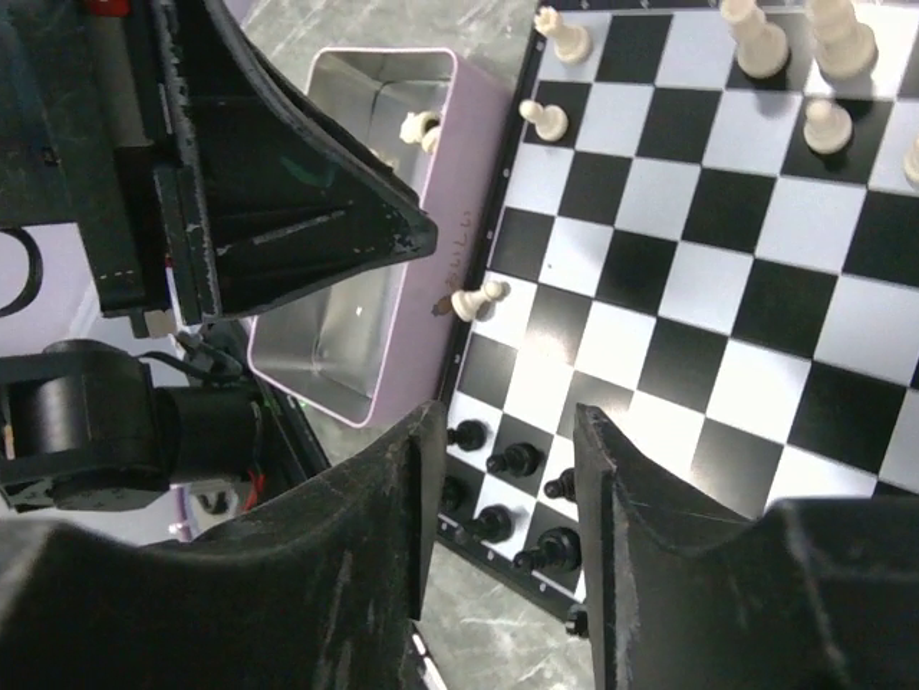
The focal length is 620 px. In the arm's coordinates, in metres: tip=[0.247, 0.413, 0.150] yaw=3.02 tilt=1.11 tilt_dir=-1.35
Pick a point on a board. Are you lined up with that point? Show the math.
Board: at (840, 331)
Where the gripper would land, going straight down: (689, 422)
Gap right in the image ≈ 0.058 m
Gap up in the image ≈ 0.032 m
Image right, in the arm's axes = (cos(yaw), sin(yaw)) = (cos(3.02), sin(3.02)) = (-0.993, 0.121)
Image up, in the arm's axes = (-sin(yaw), cos(yaw)) = (-0.121, -0.993)
Move = gap right * image right + gap up * image up = 0.058 * (-0.993, 0.121) + 0.032 * (-0.121, -0.993) = (-0.061, -0.025) m
New position = tip + move = (0.247, 0.413) + (-0.061, -0.025) = (0.186, 0.388) m
Length of the move = sqrt((-0.061)^2 + (-0.025)^2) = 0.066 m
Lined up (within 0.02 m)? 0.066 >= 0.02, so no
